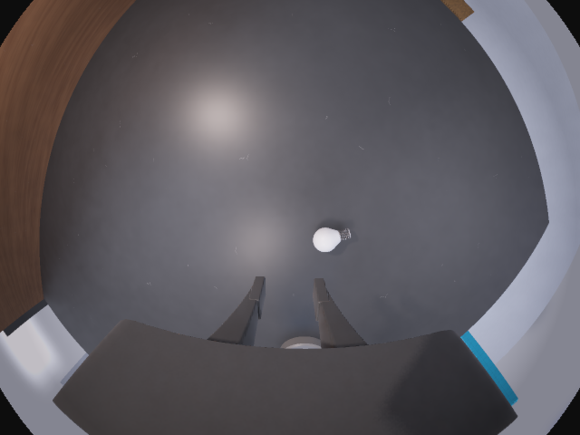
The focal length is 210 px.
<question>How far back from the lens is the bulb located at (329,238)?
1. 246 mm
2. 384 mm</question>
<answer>1. 246 mm</answer>
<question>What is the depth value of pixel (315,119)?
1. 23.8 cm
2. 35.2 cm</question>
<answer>1. 23.8 cm</answer>
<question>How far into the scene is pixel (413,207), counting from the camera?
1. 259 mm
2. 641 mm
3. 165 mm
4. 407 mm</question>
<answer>1. 259 mm</answer>
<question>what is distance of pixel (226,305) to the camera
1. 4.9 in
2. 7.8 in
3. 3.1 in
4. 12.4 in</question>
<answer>4. 12.4 in</answer>
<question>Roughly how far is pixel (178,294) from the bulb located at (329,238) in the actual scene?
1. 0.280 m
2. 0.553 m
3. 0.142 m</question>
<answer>1. 0.280 m</answer>
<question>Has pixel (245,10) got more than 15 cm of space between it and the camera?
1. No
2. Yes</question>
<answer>2. Yes</answer>
